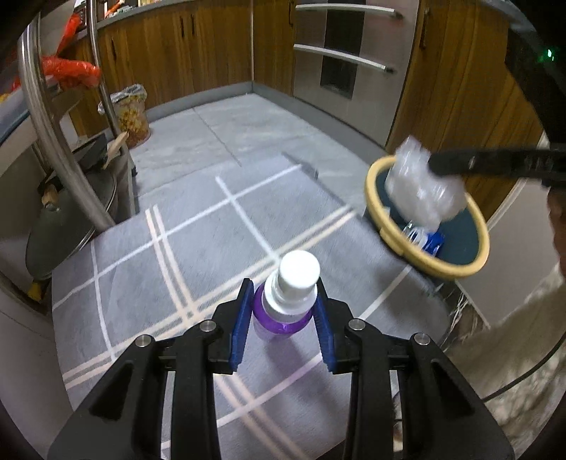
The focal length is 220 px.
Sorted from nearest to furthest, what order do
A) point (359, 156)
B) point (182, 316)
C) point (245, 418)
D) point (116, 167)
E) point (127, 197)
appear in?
point (245, 418) < point (182, 316) < point (127, 197) < point (116, 167) < point (359, 156)

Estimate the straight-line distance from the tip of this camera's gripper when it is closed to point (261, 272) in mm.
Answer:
127

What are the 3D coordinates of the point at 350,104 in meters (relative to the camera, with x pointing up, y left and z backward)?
(0.497, -0.273, -0.713)

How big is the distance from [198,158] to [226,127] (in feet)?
0.92

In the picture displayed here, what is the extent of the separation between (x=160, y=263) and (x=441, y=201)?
313 mm

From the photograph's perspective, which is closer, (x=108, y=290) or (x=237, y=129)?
(x=108, y=290)

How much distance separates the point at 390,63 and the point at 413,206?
656mm

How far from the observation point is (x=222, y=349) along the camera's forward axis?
0.07 metres

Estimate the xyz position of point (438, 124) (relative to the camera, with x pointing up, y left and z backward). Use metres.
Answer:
(0.314, -0.457, -0.451)

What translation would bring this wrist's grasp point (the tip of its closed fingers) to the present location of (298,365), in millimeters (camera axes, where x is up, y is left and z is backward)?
(-99, -18, -59)

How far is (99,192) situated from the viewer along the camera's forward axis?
347mm

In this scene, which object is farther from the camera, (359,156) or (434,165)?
(359,156)

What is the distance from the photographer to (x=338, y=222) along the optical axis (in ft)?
0.98

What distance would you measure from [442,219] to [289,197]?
0.23 m

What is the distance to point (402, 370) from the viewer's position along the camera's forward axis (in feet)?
0.21

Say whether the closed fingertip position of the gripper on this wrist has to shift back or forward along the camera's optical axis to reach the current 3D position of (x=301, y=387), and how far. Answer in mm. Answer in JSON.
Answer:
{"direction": "forward", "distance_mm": 44}

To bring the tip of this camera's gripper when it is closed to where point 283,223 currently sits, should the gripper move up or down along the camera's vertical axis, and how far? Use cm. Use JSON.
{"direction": "up", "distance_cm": 4.6}

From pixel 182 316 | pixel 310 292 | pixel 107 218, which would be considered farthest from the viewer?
pixel 107 218

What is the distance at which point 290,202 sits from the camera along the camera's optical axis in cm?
32.3

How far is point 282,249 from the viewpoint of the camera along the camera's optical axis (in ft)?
0.90

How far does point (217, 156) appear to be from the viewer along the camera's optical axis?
0.80 metres

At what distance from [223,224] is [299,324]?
0.717 ft

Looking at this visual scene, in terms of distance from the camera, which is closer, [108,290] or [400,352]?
[400,352]

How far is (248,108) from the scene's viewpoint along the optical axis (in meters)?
1.12

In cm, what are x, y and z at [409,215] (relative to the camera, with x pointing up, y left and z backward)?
(1.3, -10.4, -15.3)

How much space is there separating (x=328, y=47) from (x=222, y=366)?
3.253 feet

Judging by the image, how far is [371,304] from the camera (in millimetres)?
228
